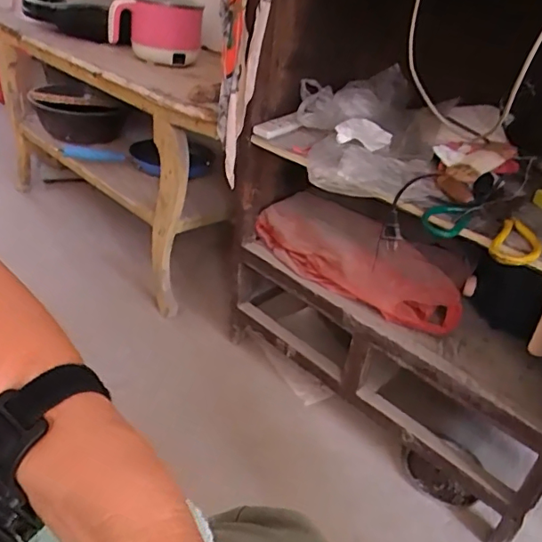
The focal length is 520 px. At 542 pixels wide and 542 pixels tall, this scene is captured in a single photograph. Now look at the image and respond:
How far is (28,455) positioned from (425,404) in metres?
0.93

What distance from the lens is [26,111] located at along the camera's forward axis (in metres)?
1.58

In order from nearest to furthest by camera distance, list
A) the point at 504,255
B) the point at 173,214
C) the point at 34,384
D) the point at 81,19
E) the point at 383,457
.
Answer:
1. the point at 34,384
2. the point at 504,255
3. the point at 383,457
4. the point at 173,214
5. the point at 81,19

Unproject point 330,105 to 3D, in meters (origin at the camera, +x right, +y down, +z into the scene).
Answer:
(0.107, -0.298, 0.932)

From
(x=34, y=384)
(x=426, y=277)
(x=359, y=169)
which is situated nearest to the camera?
(x=34, y=384)

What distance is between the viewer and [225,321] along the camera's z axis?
1186mm

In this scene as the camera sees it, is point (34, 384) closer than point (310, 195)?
Yes

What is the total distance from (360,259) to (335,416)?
32.9cm

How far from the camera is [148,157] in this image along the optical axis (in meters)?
1.33

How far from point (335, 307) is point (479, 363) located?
0.24m

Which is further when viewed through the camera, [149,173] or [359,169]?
[149,173]

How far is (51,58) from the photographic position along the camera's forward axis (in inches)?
52.38

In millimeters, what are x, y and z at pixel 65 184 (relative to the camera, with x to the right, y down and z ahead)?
(-700, -294, 1754)

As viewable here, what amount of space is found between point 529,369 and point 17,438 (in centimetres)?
79.7

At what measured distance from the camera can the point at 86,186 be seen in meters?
1.73

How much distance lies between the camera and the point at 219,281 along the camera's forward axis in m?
1.31

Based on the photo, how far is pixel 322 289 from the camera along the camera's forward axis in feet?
3.04

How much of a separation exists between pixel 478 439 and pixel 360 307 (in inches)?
14.91

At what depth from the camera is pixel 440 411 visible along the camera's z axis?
3.414 feet

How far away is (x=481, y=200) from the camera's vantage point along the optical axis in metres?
0.72

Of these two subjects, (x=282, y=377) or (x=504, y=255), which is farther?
(x=282, y=377)

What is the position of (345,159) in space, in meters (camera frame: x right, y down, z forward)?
(0.110, -0.164, 0.765)

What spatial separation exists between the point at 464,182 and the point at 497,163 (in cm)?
6.2
